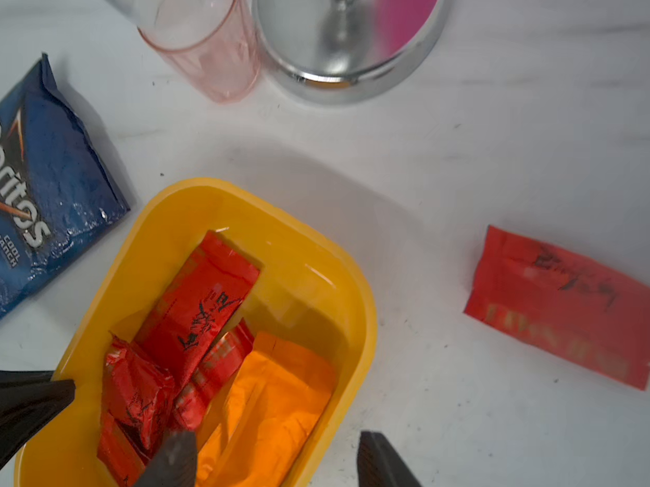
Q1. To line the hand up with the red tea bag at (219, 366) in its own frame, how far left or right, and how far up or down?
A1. 4.5 cm left / 9.1 cm down.

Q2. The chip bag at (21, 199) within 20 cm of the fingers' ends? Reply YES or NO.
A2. NO.

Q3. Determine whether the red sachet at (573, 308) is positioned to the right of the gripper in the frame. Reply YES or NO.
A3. YES.

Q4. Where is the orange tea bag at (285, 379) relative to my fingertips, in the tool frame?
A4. 0.2 cm right / 7.2 cm down / 9.6 cm forward.

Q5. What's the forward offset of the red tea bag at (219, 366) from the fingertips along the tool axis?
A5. About 12.7 cm.

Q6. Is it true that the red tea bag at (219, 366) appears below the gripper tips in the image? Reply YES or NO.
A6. NO.

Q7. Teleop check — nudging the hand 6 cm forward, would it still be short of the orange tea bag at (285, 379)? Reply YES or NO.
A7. YES.

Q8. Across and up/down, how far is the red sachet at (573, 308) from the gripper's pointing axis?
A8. 17.0 cm right / 3.1 cm down.

